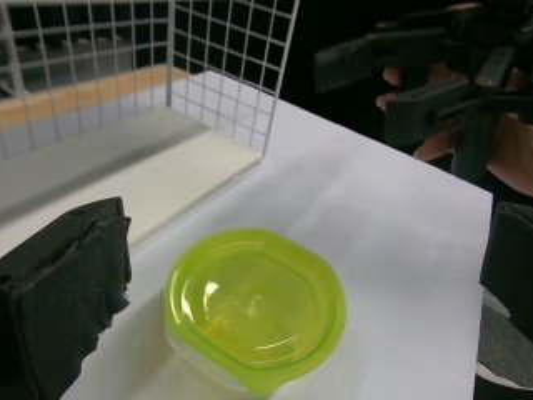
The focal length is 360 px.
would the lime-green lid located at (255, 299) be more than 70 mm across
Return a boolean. true
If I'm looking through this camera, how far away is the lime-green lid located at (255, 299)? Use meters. 0.220 m
